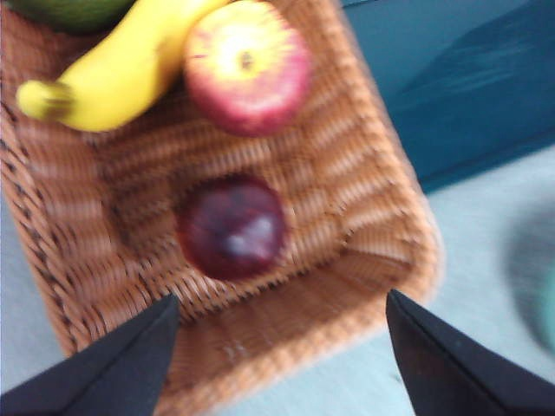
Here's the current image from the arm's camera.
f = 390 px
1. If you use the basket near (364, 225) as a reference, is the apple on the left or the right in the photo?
left
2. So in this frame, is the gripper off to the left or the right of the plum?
right
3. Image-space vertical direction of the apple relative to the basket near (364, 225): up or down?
up
